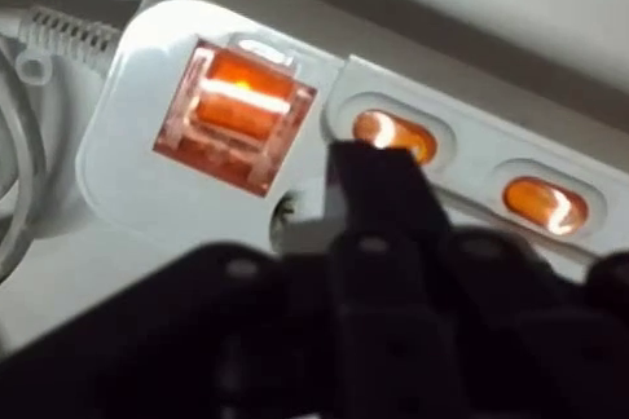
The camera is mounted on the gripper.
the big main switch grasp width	3.2 centimeters
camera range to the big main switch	24.1 centimeters
